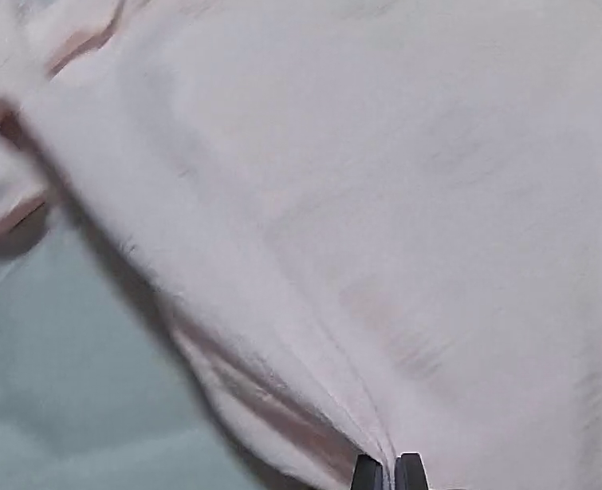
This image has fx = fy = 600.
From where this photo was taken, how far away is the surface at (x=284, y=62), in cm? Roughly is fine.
33 cm
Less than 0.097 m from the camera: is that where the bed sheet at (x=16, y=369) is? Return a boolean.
false
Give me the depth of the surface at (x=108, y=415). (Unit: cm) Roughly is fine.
22 cm
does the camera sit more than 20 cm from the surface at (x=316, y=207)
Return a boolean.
true
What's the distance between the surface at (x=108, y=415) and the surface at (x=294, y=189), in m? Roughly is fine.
0.12 m
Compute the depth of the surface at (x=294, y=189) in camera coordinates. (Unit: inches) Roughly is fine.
10 in
